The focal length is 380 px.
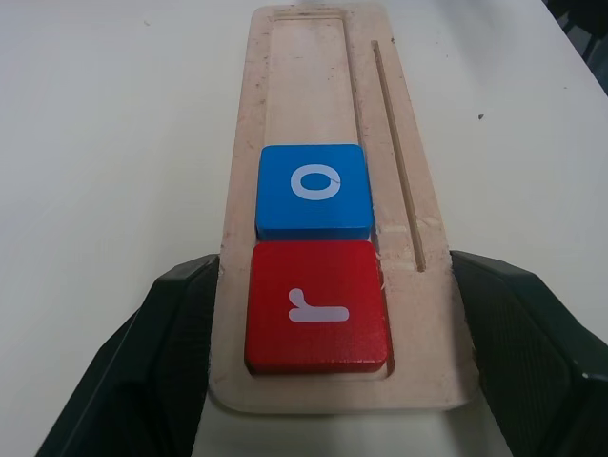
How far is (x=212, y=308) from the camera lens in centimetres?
9.2

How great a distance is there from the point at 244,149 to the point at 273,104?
0.99 inches

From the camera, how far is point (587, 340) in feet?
0.197

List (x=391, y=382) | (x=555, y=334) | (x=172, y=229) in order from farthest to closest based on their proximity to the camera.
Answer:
(x=172, y=229) → (x=391, y=382) → (x=555, y=334)

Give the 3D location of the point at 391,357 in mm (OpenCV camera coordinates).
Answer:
(20, 30, 87)

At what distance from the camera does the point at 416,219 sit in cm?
11.0

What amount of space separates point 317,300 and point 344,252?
0.015 meters

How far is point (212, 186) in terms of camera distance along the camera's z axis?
0.429 ft

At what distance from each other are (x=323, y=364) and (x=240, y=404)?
0.066ft

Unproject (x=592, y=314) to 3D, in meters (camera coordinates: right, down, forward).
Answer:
(0.082, 0.024, 0.105)

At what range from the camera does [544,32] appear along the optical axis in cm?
19.3

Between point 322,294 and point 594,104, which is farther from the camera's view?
point 594,104

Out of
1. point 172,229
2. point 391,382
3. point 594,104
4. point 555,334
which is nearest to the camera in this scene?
point 555,334

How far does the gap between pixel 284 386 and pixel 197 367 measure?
2.0 cm

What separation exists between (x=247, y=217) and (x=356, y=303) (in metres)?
0.042

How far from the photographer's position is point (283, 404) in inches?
3.23

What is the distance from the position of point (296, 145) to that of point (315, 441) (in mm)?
81

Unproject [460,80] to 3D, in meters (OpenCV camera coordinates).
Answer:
(0.070, -0.066, 0.167)

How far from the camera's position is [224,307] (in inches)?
3.70

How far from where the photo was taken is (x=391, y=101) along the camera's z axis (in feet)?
0.451

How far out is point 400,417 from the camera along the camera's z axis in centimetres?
8.9
